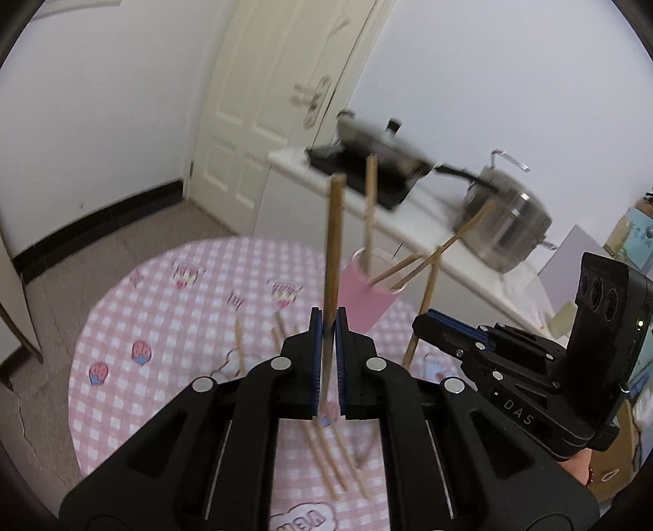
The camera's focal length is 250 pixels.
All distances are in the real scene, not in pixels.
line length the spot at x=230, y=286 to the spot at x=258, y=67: 117.9 centimeters
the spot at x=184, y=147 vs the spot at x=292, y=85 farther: the spot at x=184, y=147
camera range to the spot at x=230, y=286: 34.9 centimeters
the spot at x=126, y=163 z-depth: 105.9 centimeters
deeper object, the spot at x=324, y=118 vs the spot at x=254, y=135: the spot at x=254, y=135
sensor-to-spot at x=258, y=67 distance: 98.0 centimeters
